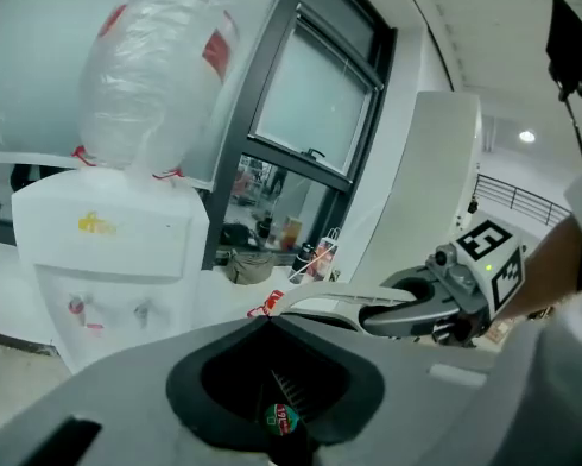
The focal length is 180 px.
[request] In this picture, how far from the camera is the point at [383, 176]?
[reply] 1.168 metres.
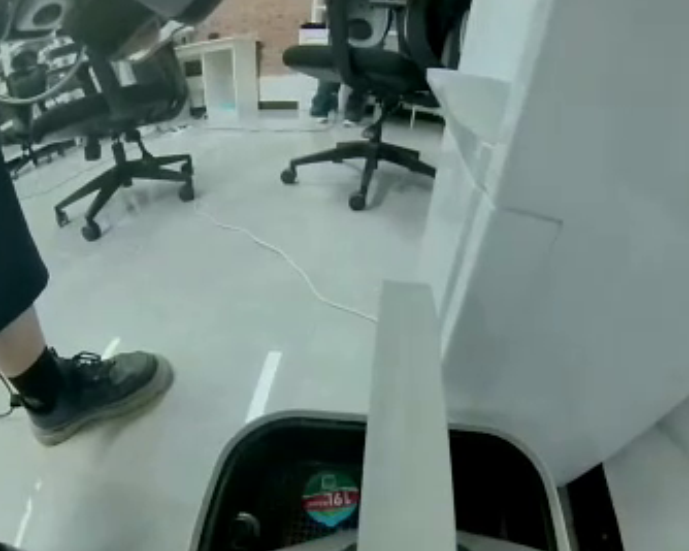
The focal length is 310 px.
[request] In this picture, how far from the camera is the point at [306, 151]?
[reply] 1.739 metres.
